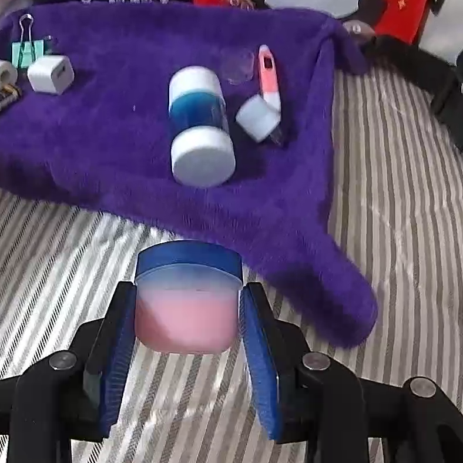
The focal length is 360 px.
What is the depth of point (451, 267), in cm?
17.3
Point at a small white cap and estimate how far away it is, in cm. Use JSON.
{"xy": [203, 153], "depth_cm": 19.1}
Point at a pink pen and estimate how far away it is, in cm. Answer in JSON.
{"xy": [268, 70], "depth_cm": 25.5}
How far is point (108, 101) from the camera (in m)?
0.270
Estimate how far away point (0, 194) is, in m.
0.231
